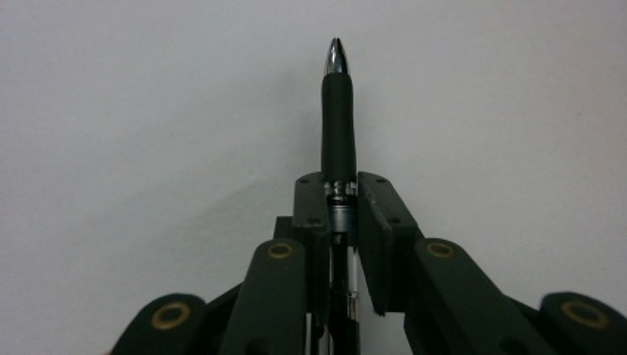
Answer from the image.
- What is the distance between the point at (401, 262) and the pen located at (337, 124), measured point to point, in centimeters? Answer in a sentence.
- In the real scene, the point at (401, 262) and the pen located at (337, 124) are separated by 4.3 cm, point to point.
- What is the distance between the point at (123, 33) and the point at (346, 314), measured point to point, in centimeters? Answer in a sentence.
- In the real scene, the point at (123, 33) and the point at (346, 314) are separated by 16.2 cm, point to point.
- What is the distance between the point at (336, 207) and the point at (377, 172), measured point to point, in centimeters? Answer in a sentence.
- In the real scene, the point at (336, 207) and the point at (377, 172) are separated by 4.7 cm, point to point.
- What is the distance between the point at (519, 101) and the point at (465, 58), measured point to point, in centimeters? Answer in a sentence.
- In the real scene, the point at (519, 101) and the point at (465, 58) are separated by 3.1 cm, point to point.
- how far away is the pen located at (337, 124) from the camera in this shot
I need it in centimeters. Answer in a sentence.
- From the lens, the pen located at (337, 124) is about 9.3 cm away.
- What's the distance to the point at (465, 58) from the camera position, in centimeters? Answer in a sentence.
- The estimated depth of the point at (465, 58) from the camera is 15.1 cm.
